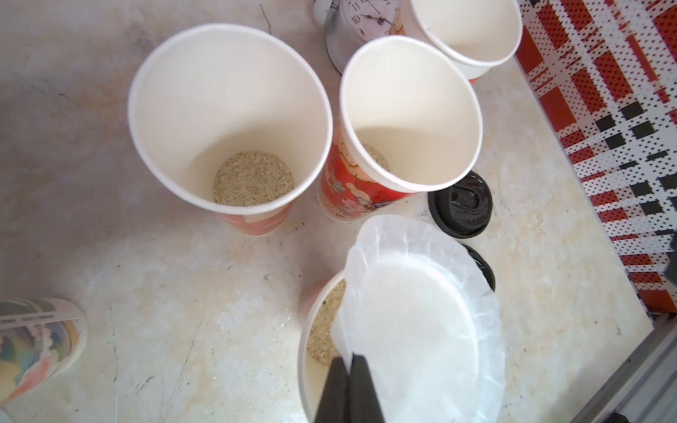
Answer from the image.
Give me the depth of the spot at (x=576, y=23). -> 41.2 cm
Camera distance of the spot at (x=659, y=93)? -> 35.9 cm
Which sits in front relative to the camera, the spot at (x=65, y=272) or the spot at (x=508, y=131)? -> The spot at (x=65, y=272)
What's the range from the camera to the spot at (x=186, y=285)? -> 25.6 cm
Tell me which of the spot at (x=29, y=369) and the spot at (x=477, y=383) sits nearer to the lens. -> The spot at (x=477, y=383)
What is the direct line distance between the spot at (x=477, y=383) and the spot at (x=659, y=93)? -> 50.3 cm
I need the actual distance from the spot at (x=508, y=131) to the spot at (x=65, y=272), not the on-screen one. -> 54.0 cm
